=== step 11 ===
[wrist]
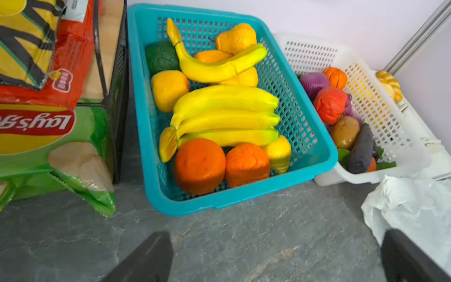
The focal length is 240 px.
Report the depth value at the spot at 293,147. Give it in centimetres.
42.6
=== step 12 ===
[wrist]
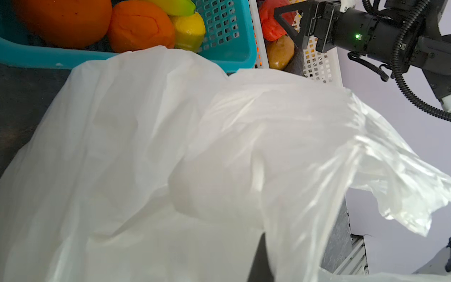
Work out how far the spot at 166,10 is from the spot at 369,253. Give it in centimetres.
83.1
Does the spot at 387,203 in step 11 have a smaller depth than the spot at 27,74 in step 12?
Nope
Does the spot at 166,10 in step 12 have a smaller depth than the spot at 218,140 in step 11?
Yep
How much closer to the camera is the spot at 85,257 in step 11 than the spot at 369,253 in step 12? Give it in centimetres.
40.2
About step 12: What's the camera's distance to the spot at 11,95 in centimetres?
26.0
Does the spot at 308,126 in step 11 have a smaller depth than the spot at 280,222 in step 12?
Nope
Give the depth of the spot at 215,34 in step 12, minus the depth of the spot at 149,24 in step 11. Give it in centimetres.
-9.4
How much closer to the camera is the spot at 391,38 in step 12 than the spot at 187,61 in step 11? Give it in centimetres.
16.9
